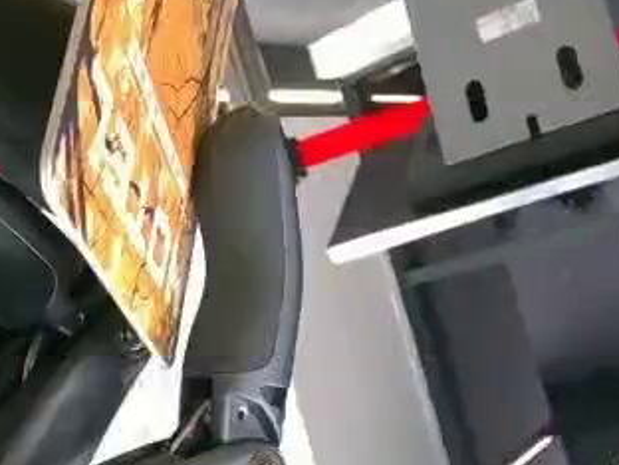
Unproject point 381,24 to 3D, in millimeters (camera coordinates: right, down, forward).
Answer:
(290, -872, 3779)

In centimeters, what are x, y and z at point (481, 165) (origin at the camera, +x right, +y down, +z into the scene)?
(18.9, -7.3, 100.8)

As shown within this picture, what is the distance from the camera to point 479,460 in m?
4.187

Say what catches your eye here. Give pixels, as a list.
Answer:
- card [153, 76]

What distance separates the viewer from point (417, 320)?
160.41 inches

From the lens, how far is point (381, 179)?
1156mm

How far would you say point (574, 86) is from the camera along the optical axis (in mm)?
978

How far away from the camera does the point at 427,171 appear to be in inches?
40.80

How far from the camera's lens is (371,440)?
11.550ft

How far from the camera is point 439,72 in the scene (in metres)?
1.038

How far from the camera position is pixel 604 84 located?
966 millimetres
